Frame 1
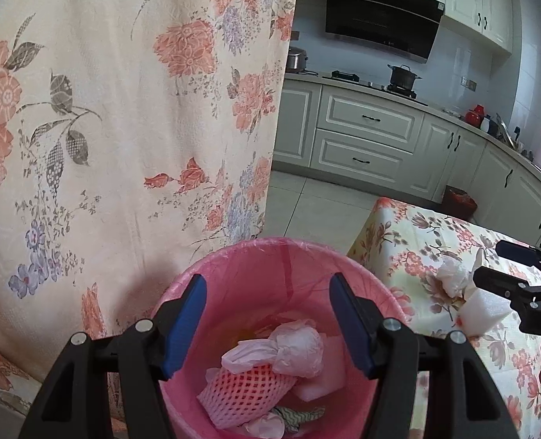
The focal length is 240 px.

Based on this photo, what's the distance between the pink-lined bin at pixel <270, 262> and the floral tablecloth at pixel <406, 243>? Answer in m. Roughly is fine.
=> 0.28 m.
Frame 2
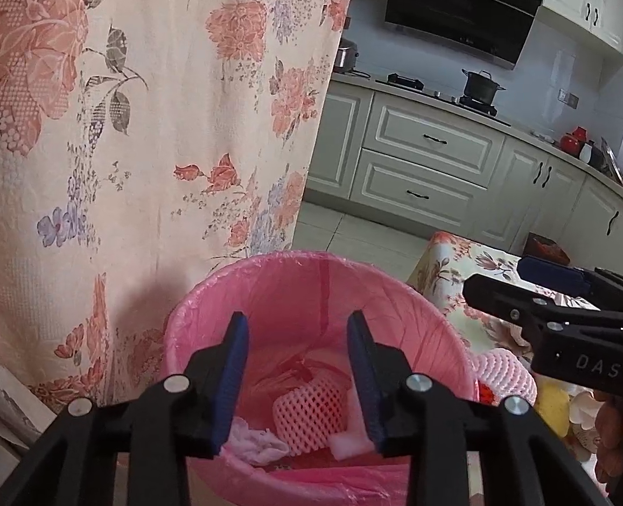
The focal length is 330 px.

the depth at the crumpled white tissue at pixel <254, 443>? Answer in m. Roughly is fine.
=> 0.31 m.
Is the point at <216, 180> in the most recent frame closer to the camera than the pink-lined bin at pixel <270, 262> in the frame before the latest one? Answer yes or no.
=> No.
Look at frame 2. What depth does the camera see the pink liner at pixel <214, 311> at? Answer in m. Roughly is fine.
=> 0.28 m.
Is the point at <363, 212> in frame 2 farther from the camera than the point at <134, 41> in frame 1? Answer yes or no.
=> Yes.
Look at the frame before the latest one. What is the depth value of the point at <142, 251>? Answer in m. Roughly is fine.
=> 0.24 m.
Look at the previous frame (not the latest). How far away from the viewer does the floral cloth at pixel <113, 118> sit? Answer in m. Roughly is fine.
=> 0.16 m.
